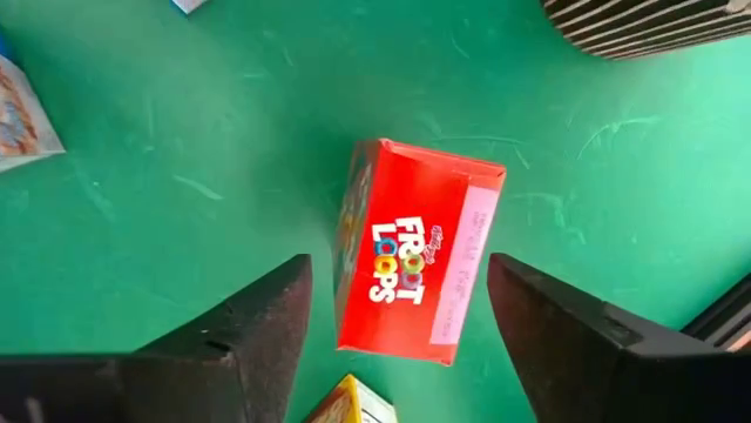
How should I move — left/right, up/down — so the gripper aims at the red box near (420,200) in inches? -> Jog 0.2 inches right and 0.7 inches up.
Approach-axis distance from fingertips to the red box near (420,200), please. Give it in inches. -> Approximately 0.6 inches.
